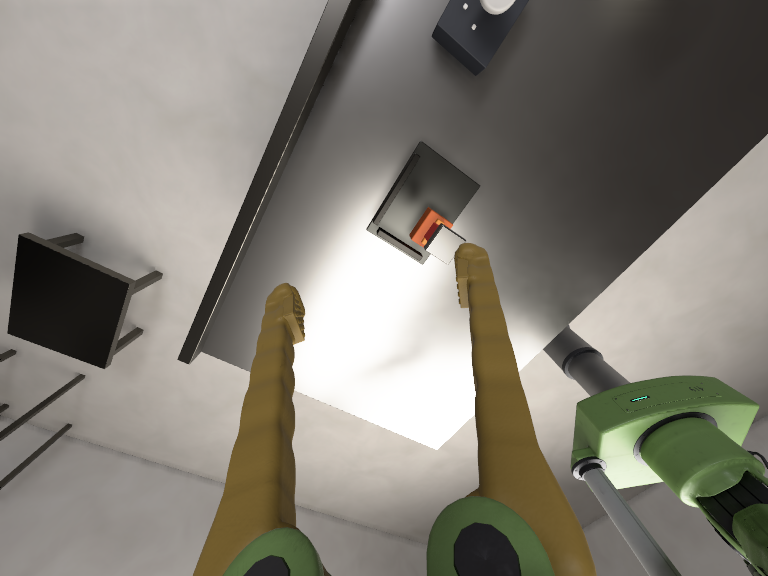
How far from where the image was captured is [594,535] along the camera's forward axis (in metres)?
2.772

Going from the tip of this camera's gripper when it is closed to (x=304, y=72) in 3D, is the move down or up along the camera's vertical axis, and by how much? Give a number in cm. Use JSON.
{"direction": "up", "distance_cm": 33.8}

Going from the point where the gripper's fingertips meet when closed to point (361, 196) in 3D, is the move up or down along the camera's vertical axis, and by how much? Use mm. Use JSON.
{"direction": "up", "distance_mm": 184}

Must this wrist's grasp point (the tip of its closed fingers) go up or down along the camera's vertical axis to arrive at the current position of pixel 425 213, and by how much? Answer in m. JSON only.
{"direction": "up", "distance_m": 0.146}

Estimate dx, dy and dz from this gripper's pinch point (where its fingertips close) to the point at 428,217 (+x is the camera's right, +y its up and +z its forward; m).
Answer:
(0.091, 0.133, 0.362)

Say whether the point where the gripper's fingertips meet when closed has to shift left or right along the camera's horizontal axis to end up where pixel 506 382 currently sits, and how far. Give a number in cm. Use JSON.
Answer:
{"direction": "right", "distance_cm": 3.7}

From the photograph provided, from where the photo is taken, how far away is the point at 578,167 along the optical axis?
556 mm

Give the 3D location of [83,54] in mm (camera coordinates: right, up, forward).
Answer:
(-1256, 976, 1147)

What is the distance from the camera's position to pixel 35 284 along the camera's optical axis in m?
1.286

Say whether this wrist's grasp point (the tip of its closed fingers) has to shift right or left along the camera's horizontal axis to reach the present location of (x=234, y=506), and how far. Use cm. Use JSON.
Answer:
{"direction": "left", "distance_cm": 2.7}

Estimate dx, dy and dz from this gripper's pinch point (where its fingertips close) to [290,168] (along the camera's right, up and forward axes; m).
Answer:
(-0.179, 0.230, 0.365)

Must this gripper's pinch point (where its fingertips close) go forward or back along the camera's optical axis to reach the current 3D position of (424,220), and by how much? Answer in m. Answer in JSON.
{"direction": "forward", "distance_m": 0.365}

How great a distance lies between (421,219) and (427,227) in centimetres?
2.7

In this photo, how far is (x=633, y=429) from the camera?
0.686 m

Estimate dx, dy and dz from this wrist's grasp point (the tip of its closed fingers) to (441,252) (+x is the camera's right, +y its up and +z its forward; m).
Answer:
(0.084, 0.045, 0.207)

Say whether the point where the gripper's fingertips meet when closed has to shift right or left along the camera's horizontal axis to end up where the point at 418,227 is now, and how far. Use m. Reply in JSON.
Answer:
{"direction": "right", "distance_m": 0.073}

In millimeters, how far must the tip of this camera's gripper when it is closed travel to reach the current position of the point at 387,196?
415

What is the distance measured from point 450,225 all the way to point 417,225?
0.217ft

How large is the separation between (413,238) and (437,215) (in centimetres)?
6.4

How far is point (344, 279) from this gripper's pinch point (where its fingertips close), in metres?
0.475
